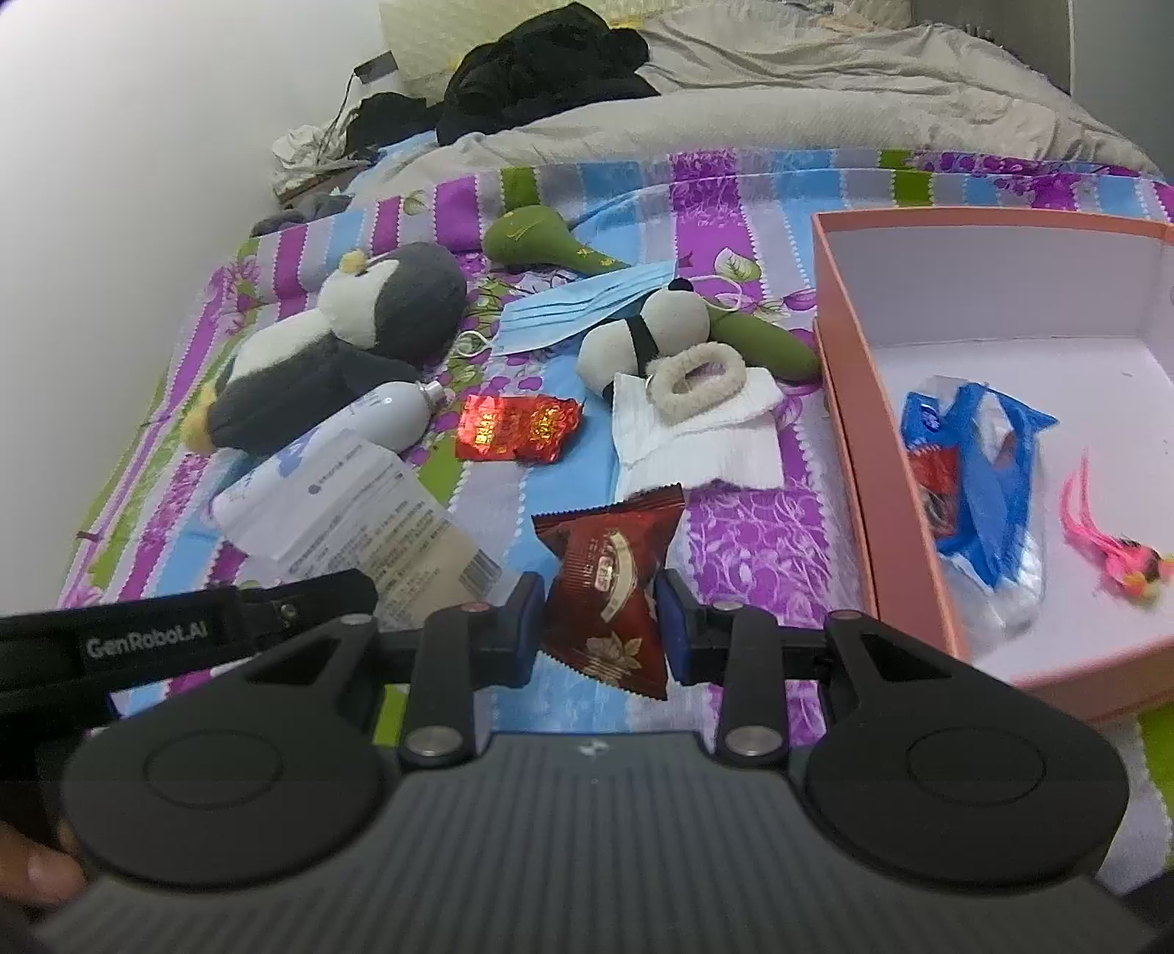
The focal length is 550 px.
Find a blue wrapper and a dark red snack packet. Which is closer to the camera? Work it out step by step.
Blue wrapper: at (982, 470), depth: about 23.9 cm
Dark red snack packet: at (612, 587), depth: about 14.7 cm
Depths: 14.7 < 23.9
Closer: dark red snack packet
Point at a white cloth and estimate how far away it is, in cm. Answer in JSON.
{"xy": [697, 432], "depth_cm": 34.8}
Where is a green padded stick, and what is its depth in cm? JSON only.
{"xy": [550, 240], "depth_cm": 57.3}
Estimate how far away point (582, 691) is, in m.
0.271
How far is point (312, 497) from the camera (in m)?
0.190
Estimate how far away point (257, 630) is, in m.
0.114
